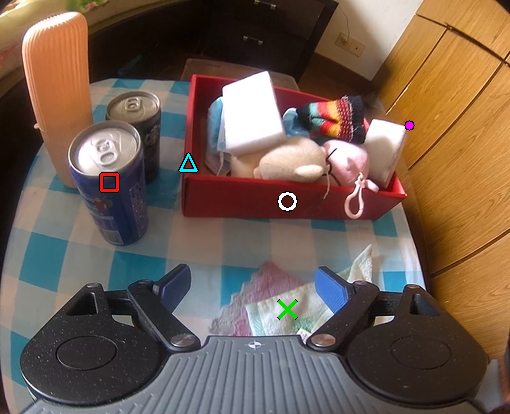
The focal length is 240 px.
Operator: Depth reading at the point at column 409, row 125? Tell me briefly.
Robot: Approximately 75.3 cm.
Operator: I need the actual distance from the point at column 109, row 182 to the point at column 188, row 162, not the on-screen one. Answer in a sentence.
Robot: That's roughly 8.3 cm.
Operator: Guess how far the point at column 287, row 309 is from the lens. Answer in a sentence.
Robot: The camera is 21.8 cm from the point at column 287, row 309.
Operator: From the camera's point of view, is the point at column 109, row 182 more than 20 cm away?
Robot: no
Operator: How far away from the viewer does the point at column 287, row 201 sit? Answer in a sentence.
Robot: It's about 24.2 cm away.
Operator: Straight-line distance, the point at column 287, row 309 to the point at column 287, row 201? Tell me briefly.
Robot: Looks like 10.9 cm.
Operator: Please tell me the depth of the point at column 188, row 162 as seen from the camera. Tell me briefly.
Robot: Around 19.8 cm.
